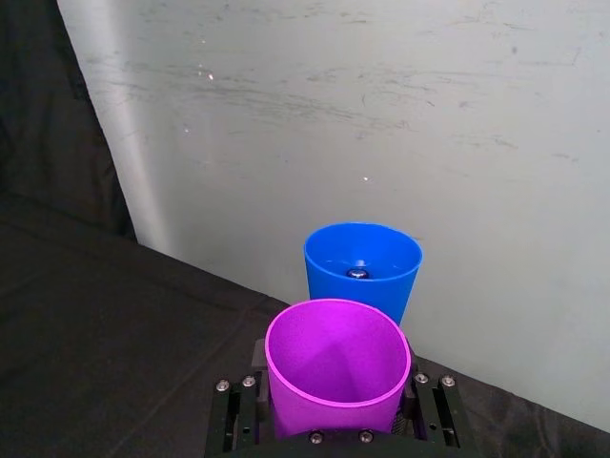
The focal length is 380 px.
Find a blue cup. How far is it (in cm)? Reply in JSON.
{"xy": [365, 262], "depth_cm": 22.8}
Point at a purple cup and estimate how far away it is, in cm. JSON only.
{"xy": [337, 355], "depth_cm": 16.1}
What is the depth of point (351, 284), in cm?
18.6
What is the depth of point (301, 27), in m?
0.572
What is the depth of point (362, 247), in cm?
22.7
